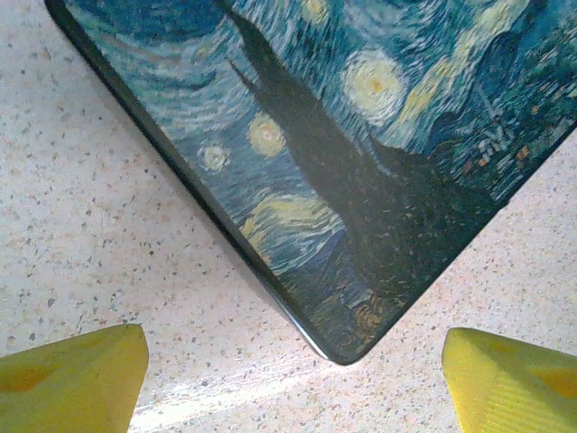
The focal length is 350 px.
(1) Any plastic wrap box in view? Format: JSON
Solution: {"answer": false}
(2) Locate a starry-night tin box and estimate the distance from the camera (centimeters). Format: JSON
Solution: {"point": [361, 135], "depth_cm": 14.4}
